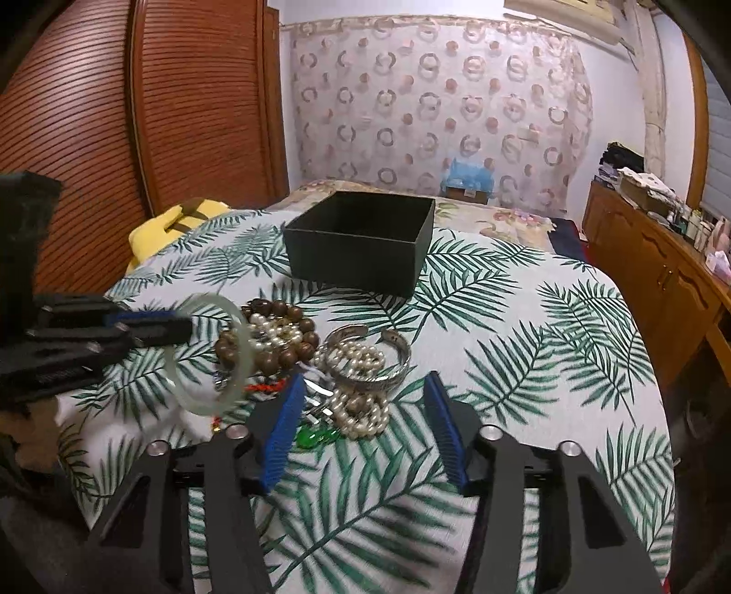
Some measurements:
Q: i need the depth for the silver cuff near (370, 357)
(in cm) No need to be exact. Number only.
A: 20
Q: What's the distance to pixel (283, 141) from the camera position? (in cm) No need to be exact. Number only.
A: 198
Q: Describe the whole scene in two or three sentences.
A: A pile of beaded jewellery and bangles lies on a table covered with a leaf-patterned cloth, with an open box behind it and parts of a robot gripper in the foreground. The table stands in a room with a patterned curtain at the back, a tall louvred door on the left and cluttered cabinets on the right.
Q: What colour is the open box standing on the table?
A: The open box is black.
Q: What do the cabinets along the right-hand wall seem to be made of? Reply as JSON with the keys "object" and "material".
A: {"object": "cabinets along the right-hand wall", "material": "wood"}
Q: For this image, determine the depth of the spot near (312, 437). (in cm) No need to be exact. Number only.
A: 15
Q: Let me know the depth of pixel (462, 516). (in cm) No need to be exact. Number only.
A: 11
